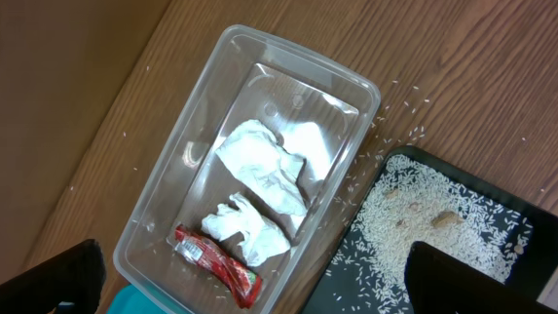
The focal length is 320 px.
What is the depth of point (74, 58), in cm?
40.0
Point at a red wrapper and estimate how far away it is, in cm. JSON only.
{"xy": [196, 247], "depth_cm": 42.2}
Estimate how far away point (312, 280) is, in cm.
40.2
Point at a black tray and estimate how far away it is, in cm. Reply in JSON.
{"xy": [536, 264], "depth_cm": 32.9}
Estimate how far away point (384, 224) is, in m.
0.38
